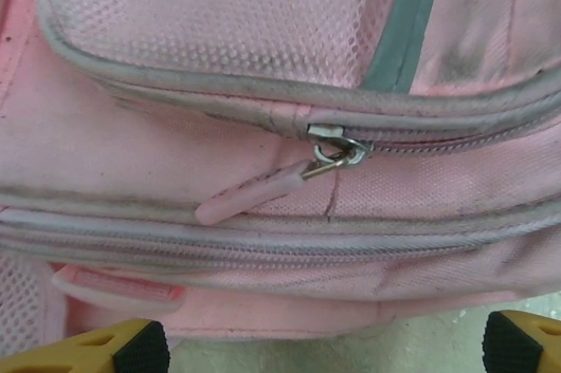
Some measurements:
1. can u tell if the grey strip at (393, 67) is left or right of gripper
right
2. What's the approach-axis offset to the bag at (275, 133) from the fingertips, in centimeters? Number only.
1.4
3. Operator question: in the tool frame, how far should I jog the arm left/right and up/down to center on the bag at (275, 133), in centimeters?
left 1.0, up 4.2
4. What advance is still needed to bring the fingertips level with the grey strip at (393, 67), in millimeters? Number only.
12
